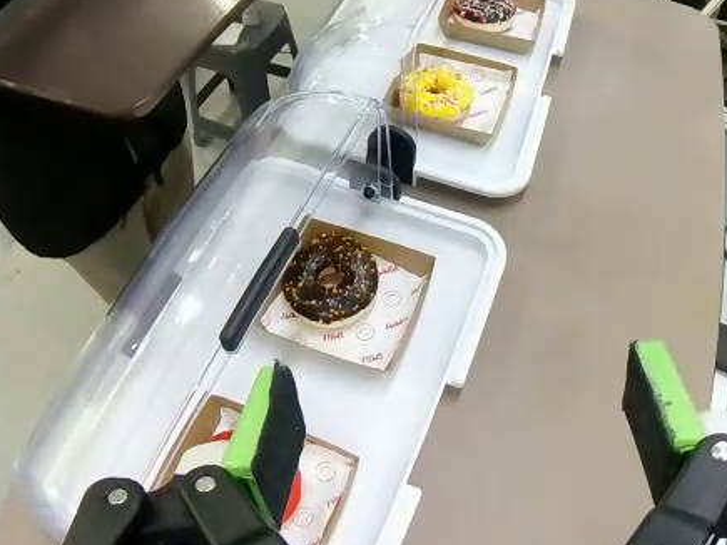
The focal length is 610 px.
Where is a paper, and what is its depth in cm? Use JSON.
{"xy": [368, 343], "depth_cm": 55.4}
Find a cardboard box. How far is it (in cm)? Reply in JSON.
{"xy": [532, 2], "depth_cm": 88.6}
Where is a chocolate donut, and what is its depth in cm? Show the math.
Pixel: (331, 276)
Opposite edges: (297, 313), (363, 247)
Apparent span = sqrt((363 - 297)^2 + (313 - 247)^2) = 93 px
Actual span: about 9.0 cm
Distance from the camera = focal length * actual span / apparent span = 610 * 9.0 / 93 = 59.0 cm
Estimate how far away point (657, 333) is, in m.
0.574
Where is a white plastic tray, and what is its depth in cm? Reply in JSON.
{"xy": [371, 412], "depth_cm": 51.2}
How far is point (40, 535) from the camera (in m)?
0.411
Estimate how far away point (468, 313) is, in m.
0.561
